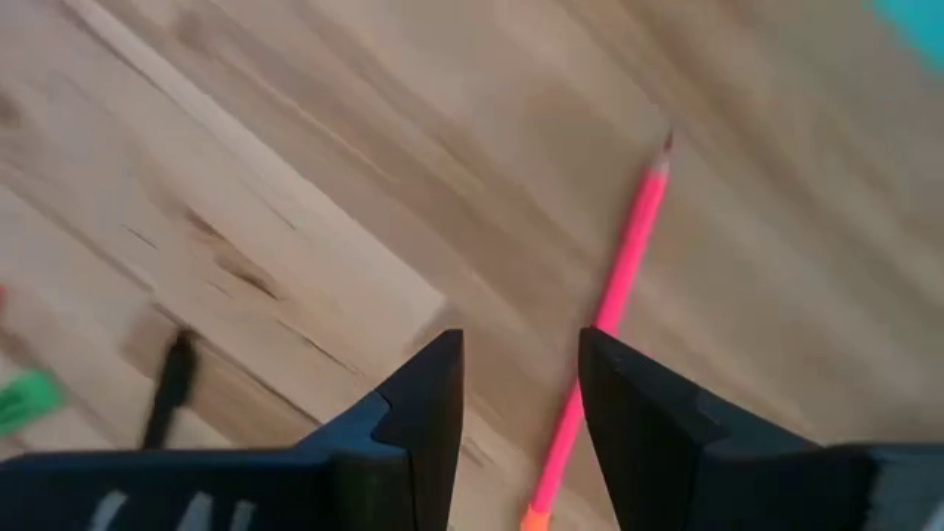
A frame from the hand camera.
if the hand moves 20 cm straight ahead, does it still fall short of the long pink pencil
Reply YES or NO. NO
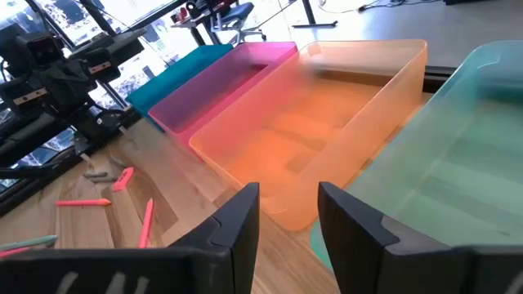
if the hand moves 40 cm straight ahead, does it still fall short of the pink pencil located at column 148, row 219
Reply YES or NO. NO
